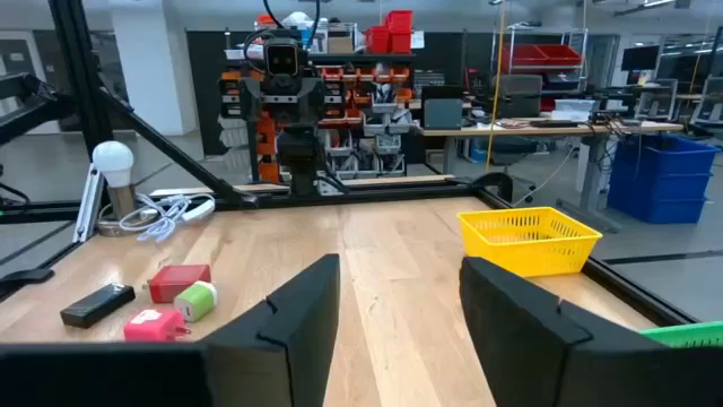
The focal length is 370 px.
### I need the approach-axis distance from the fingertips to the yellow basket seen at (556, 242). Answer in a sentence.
Projected onto the approach axis, the distance from the fingertips to the yellow basket seen at (556, 242) comes to 30 cm.

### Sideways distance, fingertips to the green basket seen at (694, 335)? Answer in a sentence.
In the left-right direction, the green basket seen at (694, 335) is displaced from the claw by 25 cm right.

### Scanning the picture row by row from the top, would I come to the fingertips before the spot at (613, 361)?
Yes.

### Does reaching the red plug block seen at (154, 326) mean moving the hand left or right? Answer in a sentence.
In the photo, the red plug block seen at (154, 326) is found to the left of the gripper.

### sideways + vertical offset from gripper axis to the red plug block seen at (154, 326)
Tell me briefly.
The gripper should go 21 cm left and 17 cm down.

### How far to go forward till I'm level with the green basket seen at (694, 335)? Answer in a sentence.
The gripper's remaining advance to be level with the green basket seen at (694, 335) is 13 cm.

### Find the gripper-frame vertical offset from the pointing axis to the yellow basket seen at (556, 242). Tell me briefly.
Go 14 cm down.

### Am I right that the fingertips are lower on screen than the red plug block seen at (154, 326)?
No.

